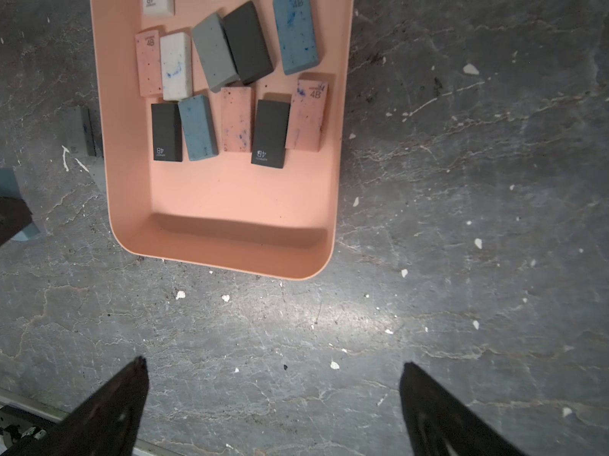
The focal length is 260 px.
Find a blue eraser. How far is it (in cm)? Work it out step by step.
Pixel: (294, 16)
Edge pixels: (279, 37), (314, 32)
Apparent size = sqrt((314 - 279)^2 + (37 - 32)^2) = 35 px
Real size ≈ 2.5 cm
Distance from the camera = focal length * real size / apparent size = 260 * 2.5 / 35 = 18.6 cm
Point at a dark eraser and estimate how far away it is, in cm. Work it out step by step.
Pixel: (273, 111)
Edge pixels: (254, 132), (285, 135)
Apparent size = sqrt((285 - 254)^2 + (135 - 132)^2) = 31 px
Real size ≈ 2.5 cm
Distance from the camera = focal length * real size / apparent size = 260 * 2.5 / 31 = 21.0 cm
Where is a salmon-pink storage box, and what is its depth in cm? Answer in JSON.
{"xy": [225, 212], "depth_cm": 23.0}
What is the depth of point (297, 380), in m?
0.241
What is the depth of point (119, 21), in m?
0.199
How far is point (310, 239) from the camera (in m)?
0.211
